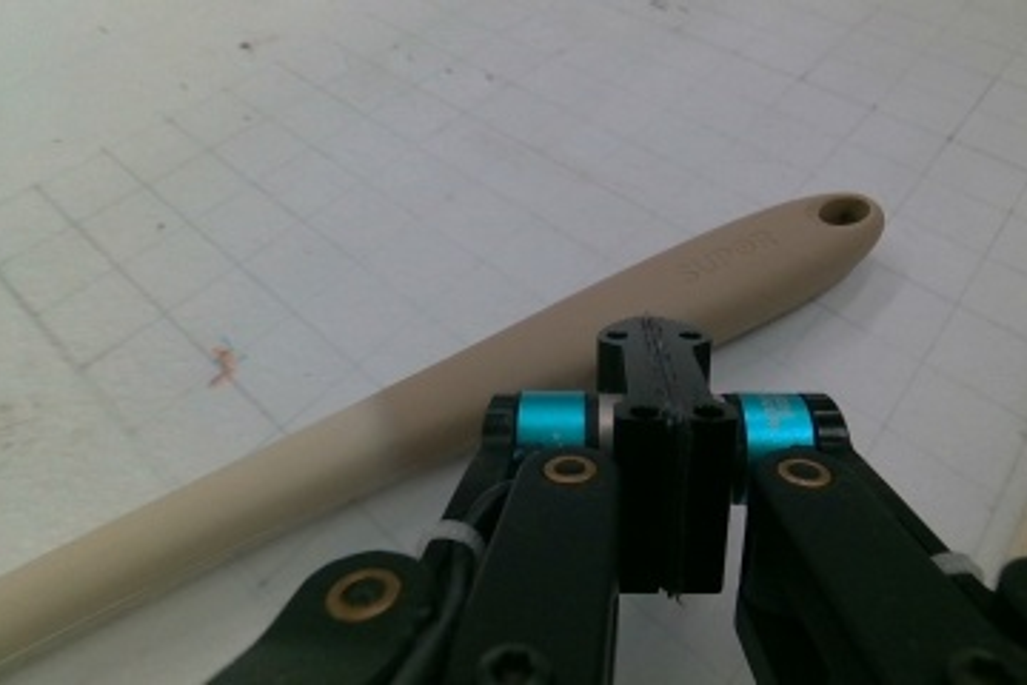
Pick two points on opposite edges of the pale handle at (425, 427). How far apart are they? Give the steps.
Physical size ≈ 1.4 cm
Edges: (403, 380), (439, 458)
Size in pixels = √((439 − 403)² + (458 − 380)²) = 86 px
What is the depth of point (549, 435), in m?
0.078
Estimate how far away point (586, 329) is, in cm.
10.4
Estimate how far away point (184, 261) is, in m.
0.155
